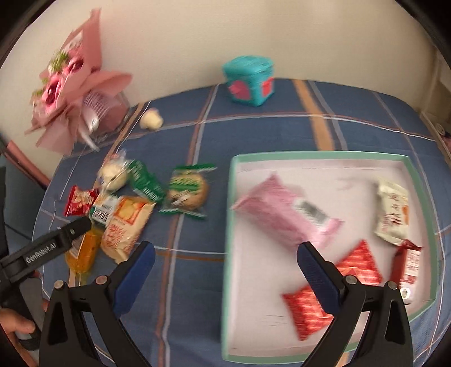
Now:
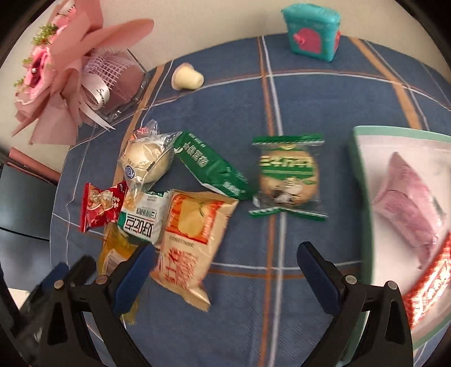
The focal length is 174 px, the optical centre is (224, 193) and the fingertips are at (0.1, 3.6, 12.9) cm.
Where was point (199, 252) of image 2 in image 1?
[127, 228]
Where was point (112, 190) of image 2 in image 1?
[90, 192]
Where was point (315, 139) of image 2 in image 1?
[210, 166]
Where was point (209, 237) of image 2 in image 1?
[134, 221]
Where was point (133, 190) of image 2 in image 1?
[101, 193]
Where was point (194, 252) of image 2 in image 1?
[124, 228]
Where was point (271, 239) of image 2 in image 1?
[172, 230]
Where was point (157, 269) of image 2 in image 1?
[102, 237]
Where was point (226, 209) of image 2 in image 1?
[147, 207]
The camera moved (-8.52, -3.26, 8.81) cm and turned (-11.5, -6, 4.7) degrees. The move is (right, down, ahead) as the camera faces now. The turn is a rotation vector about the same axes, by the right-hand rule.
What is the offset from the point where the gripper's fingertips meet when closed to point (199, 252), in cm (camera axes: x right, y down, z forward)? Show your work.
Same point in image 1: (127, 228)
Lens distortion: too large to triangulate
Estimated depth ≈ 13.1 cm
Right of the camera ≈ -2.0 cm
Down from the camera ≈ 4.7 cm
From the fingertips = (right, down, depth) - fingertips = (-2.0, 4.7, 13.1) - (0.1, 3.6, 12.9) = (-2.1, 1.1, 0.2) cm
Would the fingertips close on that exact spot? maybe
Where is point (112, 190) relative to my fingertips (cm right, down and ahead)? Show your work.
Same point in image 1: (90, 192)
Lens distortion: too large to triangulate
Estimated depth ≈ 19.0 cm
Right of the camera ≈ -14.4 cm
Down from the camera ≈ -0.4 cm
From the fingertips = (right, down, depth) - fingertips = (-14.4, -0.4, 19.0) - (0.1, 3.6, 12.9) = (-14.5, -4.0, 6.1) cm
Would the fingertips close on that exact spot? no
